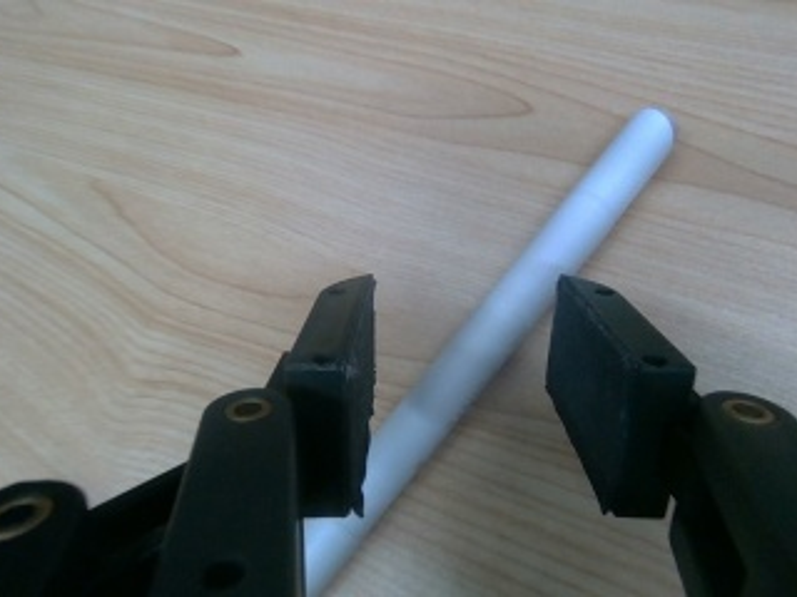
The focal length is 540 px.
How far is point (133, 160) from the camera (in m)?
0.17
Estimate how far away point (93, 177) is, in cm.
17.2
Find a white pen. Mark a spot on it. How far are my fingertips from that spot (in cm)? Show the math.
Where the fingertips would meet: at (452, 329), depth ≈ 11.2 cm
White pen: at (531, 279), depth ≈ 12.1 cm
Ahead = object depth - fingertip depth = 12.1 - 11.2 = 0.9 cm
Right of the fingertips ≈ 1.8 cm
Down from the fingertips ≈ -1.1 cm
Straight-line distance = √(ahead² + right² + down²) = √(0.9² + 1.8² + (-1.1)²) = 2.3 cm
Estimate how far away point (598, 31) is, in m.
0.15
